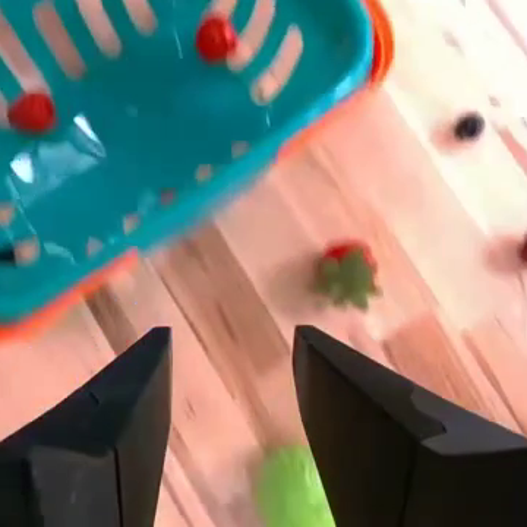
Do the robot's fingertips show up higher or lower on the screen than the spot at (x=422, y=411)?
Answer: Higher
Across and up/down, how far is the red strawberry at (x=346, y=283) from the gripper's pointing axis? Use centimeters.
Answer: 6.9 centimeters right and 4.1 centimeters down
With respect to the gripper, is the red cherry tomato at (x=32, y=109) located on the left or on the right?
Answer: Left
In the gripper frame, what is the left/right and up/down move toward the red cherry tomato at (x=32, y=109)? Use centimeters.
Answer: 10.5 centimeters left and 4.3 centimeters up
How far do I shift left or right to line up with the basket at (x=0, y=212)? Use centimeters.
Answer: 12.3 centimeters left
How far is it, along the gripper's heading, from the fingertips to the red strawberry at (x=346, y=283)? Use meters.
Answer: ~0.134 meters
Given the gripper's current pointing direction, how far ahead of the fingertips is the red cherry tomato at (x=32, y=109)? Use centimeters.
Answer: ~19.6 centimeters
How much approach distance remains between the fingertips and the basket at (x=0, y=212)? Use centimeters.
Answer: ~17.2 centimeters
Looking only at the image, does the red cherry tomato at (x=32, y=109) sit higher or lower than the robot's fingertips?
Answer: Higher
